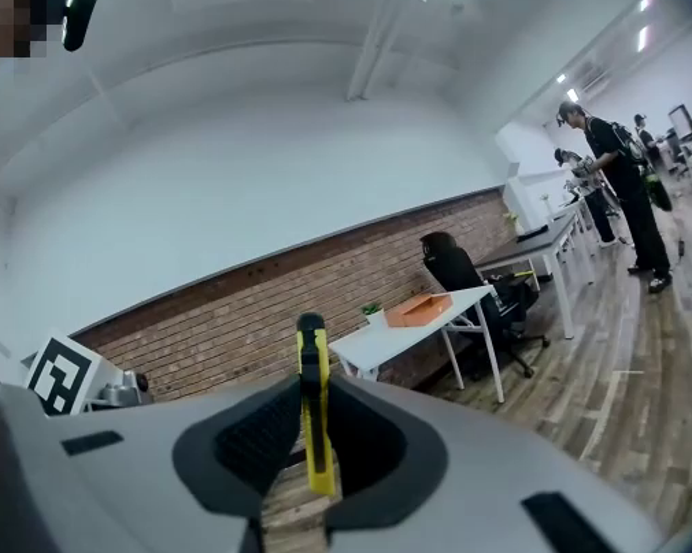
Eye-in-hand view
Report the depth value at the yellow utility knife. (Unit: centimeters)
10 centimeters.
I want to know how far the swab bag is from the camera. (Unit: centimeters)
Not in view.
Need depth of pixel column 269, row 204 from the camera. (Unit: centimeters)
132 centimeters.
